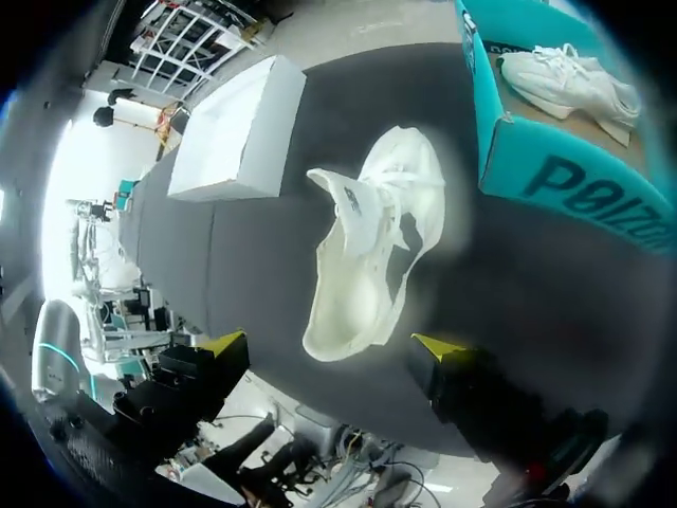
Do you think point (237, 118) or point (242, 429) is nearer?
point (237, 118)

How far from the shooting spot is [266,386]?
1.512m

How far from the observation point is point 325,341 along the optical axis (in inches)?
8.54

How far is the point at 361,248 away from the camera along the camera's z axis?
0.172m

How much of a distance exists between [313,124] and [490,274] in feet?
1.218

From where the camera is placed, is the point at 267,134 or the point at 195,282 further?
the point at 195,282

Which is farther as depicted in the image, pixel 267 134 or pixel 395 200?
pixel 267 134

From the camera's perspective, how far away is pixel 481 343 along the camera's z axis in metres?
0.218

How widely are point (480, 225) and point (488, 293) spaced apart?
8.3 cm

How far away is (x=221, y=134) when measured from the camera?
0.521 metres

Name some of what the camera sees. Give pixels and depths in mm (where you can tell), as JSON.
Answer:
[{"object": "teal shoebox", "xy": [571, 191]}, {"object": "white box", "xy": [238, 132], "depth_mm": 474}, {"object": "white shoe", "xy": [370, 254], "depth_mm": 192}]

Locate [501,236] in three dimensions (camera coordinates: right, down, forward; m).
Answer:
(0.206, -0.023, 0.212)

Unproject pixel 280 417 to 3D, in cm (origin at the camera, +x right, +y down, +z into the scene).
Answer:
(-41.1, 131.8, 143.7)

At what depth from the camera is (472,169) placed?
0.752 feet

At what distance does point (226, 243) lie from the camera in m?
0.476

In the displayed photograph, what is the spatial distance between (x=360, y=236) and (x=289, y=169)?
27.8 cm

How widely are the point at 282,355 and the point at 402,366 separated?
222 millimetres

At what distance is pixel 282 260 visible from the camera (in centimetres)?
38.2
